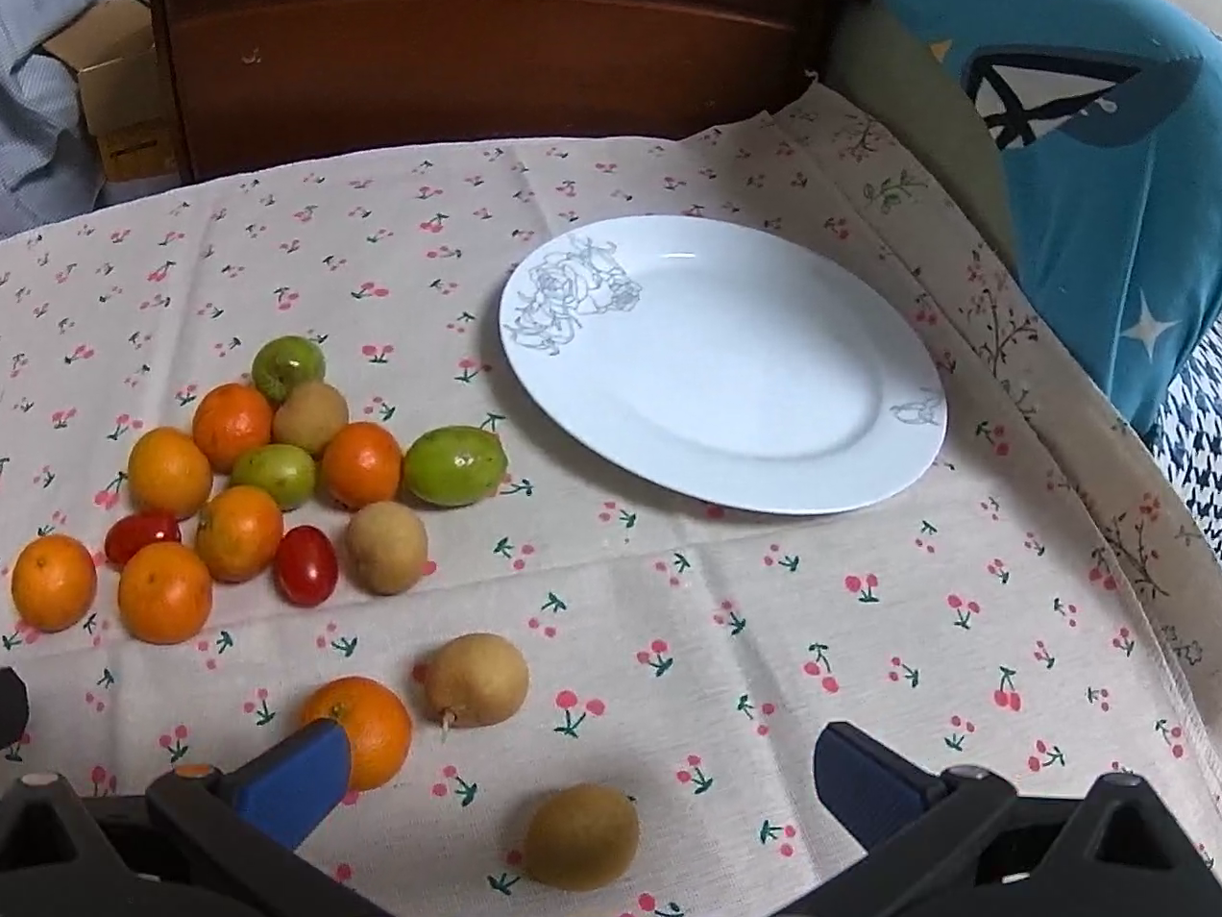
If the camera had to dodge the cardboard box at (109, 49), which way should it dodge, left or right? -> right
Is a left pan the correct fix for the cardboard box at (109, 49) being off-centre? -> yes
